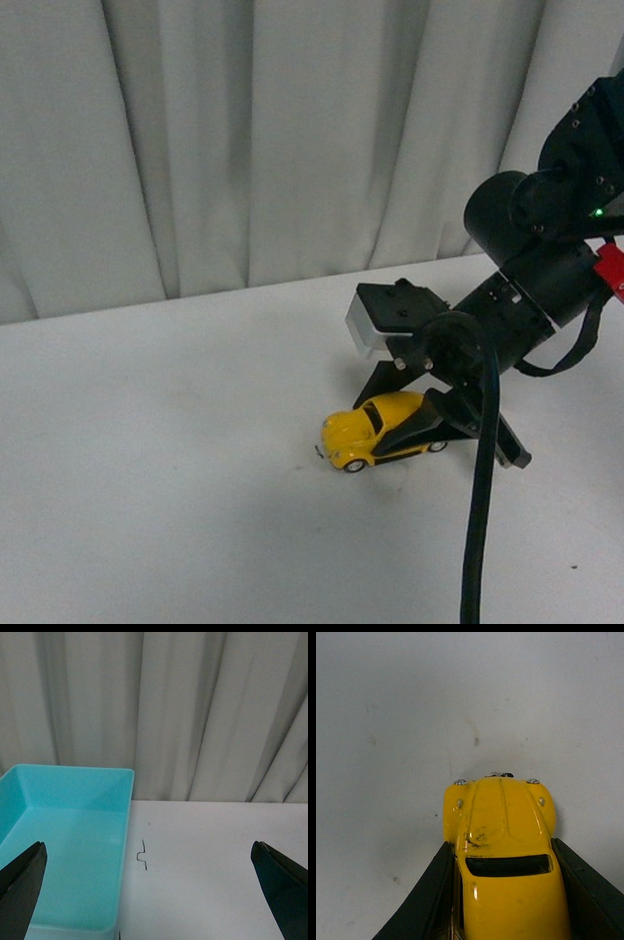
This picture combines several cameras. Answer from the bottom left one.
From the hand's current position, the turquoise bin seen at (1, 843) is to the left.
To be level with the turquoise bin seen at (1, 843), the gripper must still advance 27.4 cm.
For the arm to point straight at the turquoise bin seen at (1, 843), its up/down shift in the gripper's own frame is 24.7 cm down.
